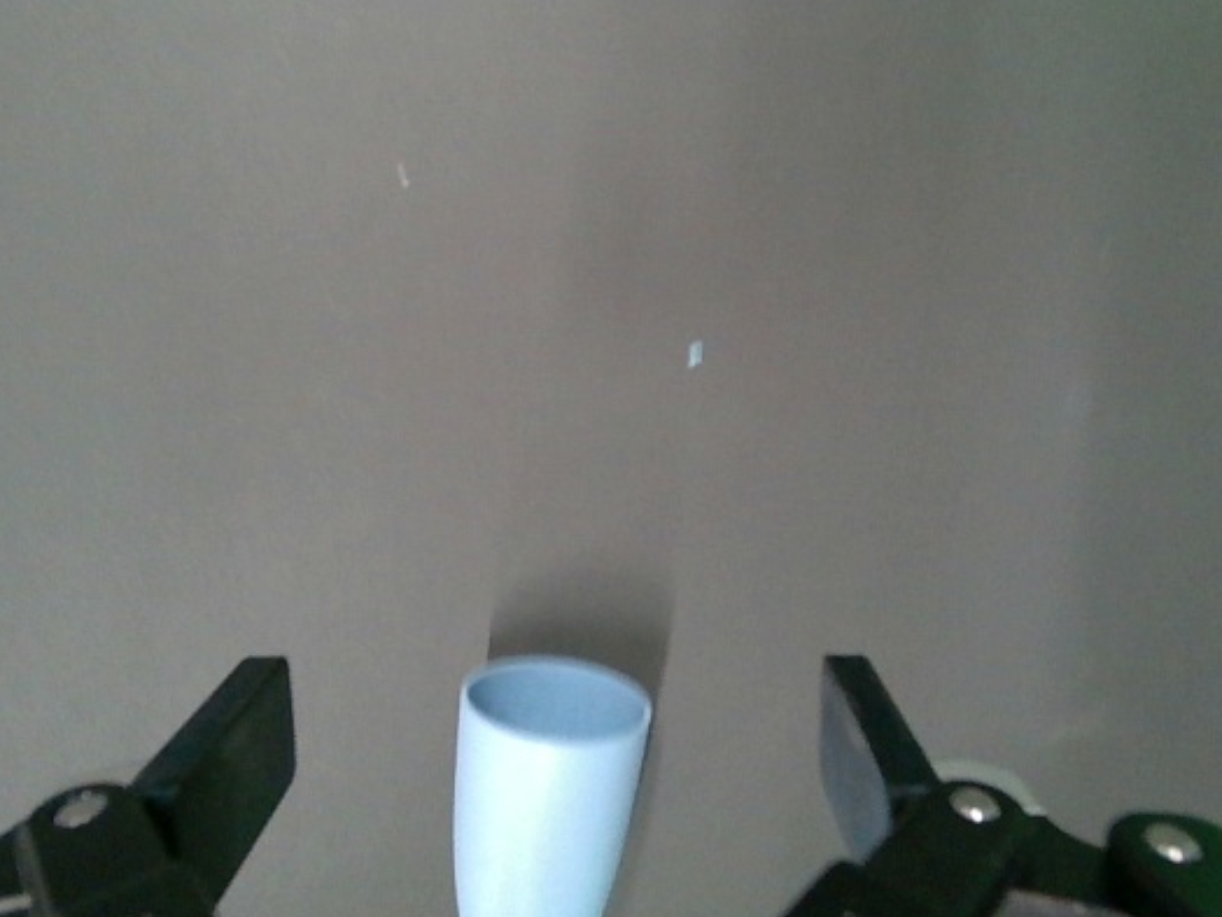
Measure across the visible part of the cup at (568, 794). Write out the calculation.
True size ~ 7.2 cm
Opposite edges: (454, 787), (634, 798)
Size in the image = sqrt((634 - 454)**2 + (798 - 787)**2) = 180 px
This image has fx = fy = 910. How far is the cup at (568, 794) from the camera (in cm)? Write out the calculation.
Depth = focal length * true size / size in the image = 910 * 7.2 / 180 = 36.4 cm
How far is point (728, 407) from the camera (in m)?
0.425
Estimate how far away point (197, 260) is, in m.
0.391
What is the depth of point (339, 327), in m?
0.399
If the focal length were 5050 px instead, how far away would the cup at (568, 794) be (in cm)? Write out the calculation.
Depth = focal length * true size / size in the image = 5050 * 7.2 / 180 = 202.0 cm
